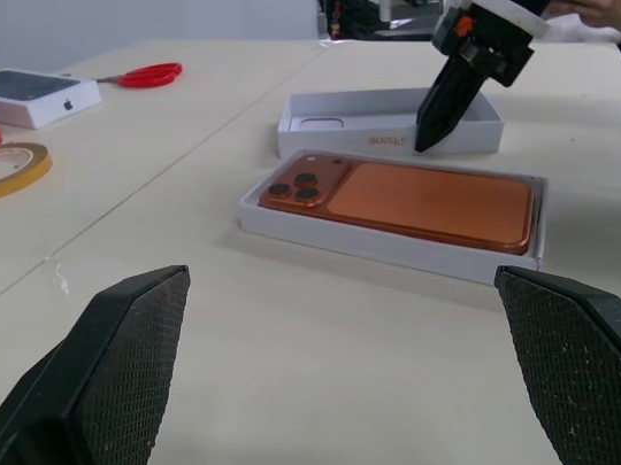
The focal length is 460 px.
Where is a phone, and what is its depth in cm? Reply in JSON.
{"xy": [493, 222], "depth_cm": 24.8}
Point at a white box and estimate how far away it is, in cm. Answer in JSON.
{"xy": [474, 264], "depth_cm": 23.4}
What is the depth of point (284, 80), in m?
0.571
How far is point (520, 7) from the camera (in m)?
0.269
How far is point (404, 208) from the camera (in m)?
0.265
